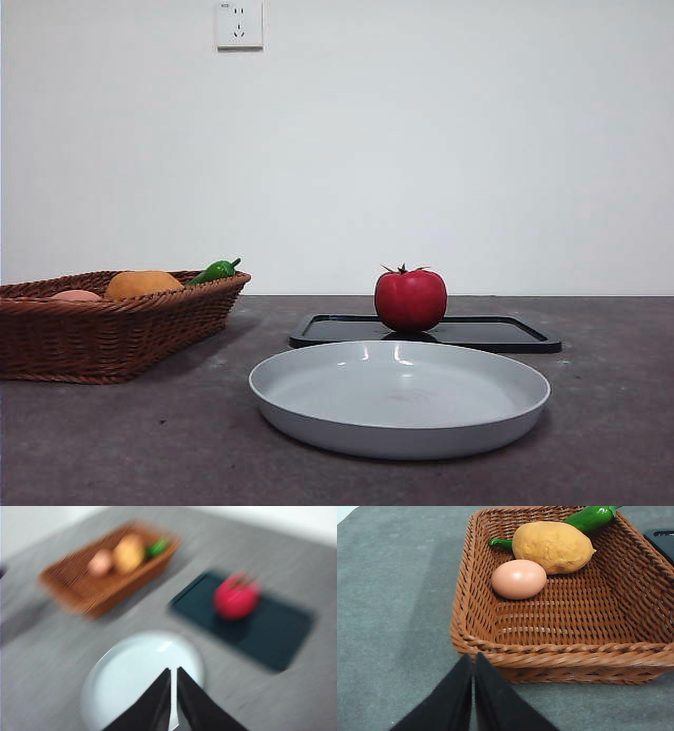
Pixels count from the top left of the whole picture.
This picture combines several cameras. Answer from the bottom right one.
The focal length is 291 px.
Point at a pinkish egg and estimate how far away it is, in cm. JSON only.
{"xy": [518, 578], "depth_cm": 30.2}
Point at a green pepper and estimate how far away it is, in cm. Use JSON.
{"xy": [589, 516], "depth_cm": 36.7}
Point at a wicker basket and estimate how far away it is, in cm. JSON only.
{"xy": [475, 598], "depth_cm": 27.1}
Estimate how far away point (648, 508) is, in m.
0.548
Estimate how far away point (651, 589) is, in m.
0.272
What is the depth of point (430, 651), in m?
0.286
